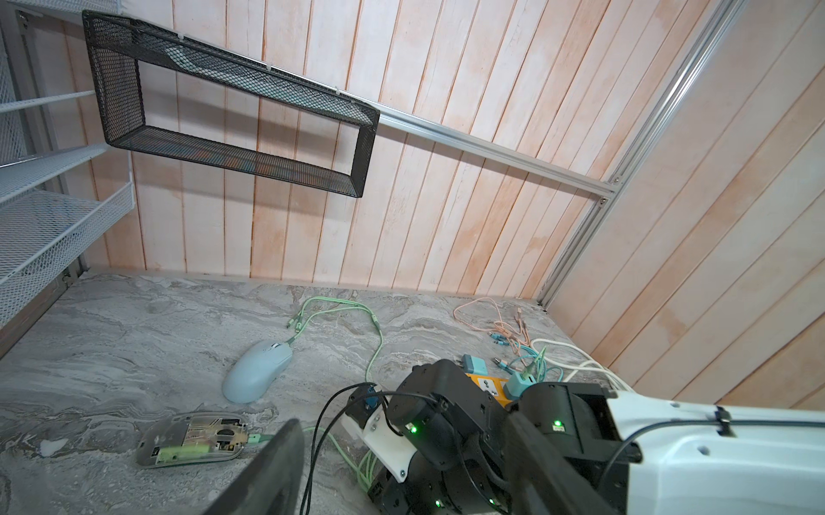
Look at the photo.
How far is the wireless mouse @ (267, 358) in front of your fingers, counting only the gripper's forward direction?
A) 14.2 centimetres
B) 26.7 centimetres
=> B) 26.7 centimetres
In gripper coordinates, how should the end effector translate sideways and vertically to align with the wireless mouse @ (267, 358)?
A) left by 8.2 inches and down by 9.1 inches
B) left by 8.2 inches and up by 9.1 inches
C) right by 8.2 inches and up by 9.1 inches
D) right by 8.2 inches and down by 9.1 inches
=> A) left by 8.2 inches and down by 9.1 inches
